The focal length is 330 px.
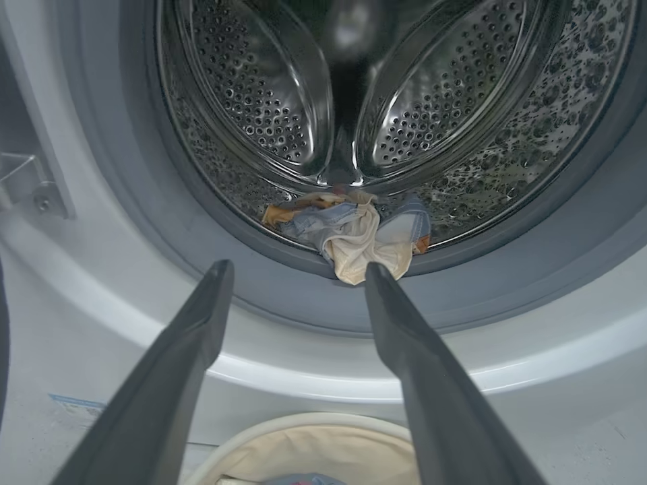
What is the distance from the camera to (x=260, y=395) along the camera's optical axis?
334 mm

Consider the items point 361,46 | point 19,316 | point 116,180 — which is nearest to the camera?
point 116,180

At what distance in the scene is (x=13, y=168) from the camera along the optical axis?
0.527 ft

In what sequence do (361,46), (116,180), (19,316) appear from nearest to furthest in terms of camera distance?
(116,180), (19,316), (361,46)

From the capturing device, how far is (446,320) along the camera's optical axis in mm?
267

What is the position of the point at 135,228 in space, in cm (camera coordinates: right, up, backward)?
(-12.1, 0.9, -20.8)

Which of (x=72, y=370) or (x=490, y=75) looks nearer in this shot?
(x=72, y=370)

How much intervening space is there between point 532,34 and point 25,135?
0.519 meters

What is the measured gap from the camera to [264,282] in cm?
27.3

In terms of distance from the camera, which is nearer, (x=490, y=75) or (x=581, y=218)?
(x=581, y=218)

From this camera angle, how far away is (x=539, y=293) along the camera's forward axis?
9.48 inches

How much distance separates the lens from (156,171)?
0.190 m

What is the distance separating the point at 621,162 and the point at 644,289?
99mm

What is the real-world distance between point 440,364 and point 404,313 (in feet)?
0.055

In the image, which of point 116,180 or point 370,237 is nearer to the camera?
point 116,180

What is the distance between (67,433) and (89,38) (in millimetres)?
558

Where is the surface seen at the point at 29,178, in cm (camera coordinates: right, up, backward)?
(-16.0, 3.5, -17.0)

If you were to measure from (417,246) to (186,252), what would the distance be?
20.7cm

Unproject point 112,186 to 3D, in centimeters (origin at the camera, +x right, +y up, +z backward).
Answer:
(-12.1, 3.2, -18.3)

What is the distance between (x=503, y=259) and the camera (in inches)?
10.74

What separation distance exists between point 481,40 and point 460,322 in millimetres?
397

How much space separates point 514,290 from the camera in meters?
0.253

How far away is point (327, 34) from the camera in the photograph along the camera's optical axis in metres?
0.439
